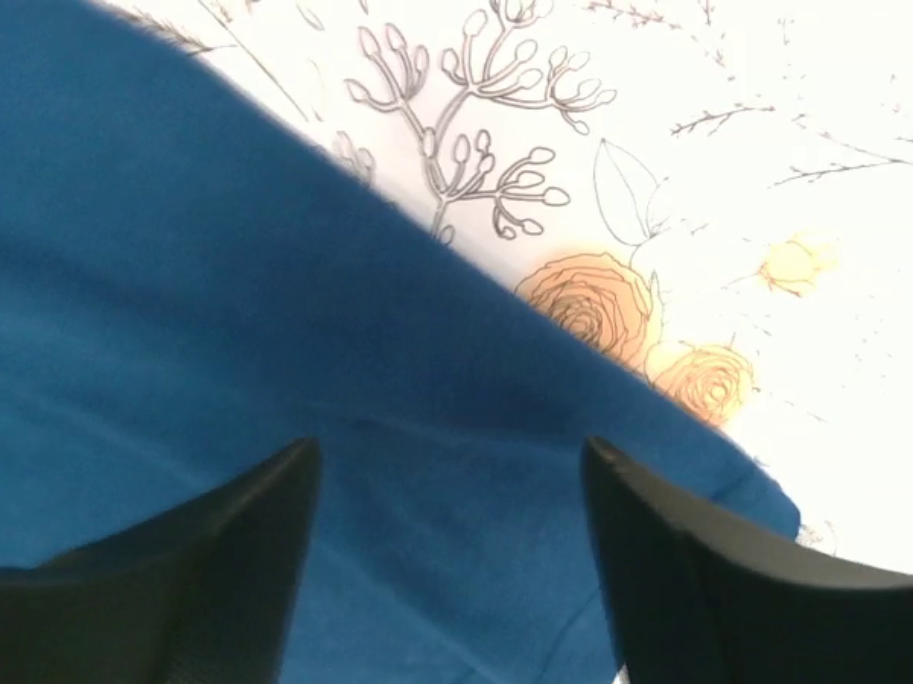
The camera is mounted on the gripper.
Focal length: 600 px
How far does the arm still need to advance before the fingertips are even with the blue cloth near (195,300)? Round it. 2 centimetres
sideways move needed to align with the blue cloth? Round it. left: 6 centimetres
